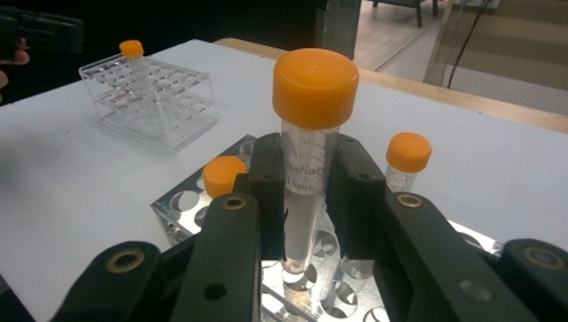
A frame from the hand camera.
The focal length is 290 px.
Seen from the camera, the metal rack at [174, 201] lies at a depth of 19.9 centimeters.
The spot at [249, 114] appears at a camera distance of 42.5 centimeters.
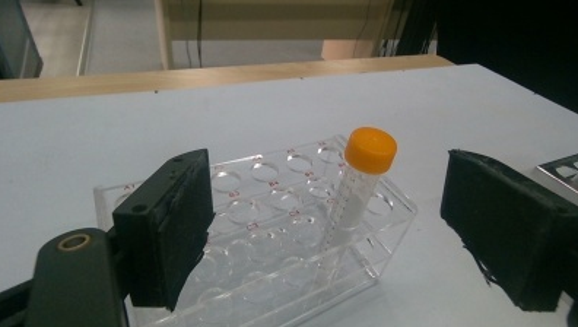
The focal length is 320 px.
Seen from the camera, the spot at [78, 222] lies at a depth of 22.8 centimeters.
The spot at [324, 22] appears at a camera distance of 163.6 centimeters.
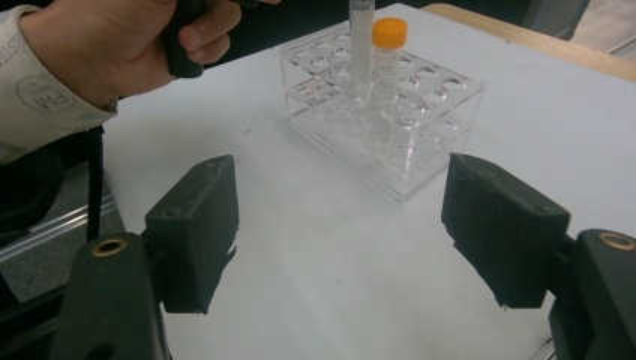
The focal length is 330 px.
Seen from the camera, the spot at [501, 309] lies at a depth of 19.6 centimeters.
The spot at [314, 264] appears at a camera distance of 22.4 centimeters.
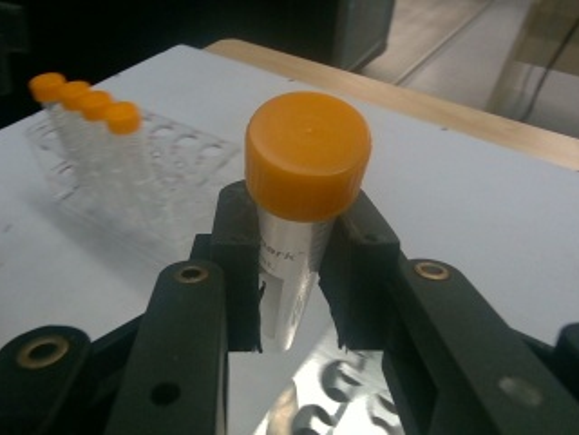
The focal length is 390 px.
Seen from the camera, the orange screw cap at [294, 205] lies at a depth of 7.6 centimeters.
The spot at [494, 303] appears at a camera distance of 29.1 centimeters.
